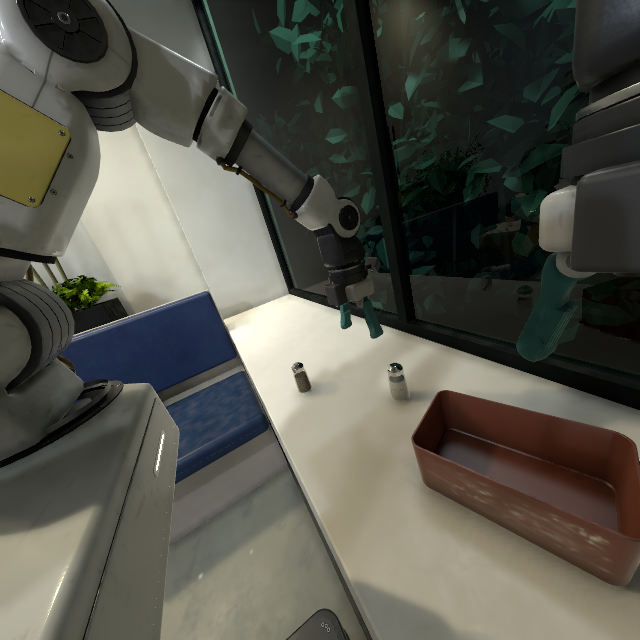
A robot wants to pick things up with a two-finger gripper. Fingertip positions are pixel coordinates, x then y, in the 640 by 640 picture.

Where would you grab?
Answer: [[384, 372], [409, 382]]

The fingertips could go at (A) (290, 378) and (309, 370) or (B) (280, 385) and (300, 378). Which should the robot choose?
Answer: A

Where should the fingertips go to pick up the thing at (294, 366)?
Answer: [[287, 380], [312, 368]]

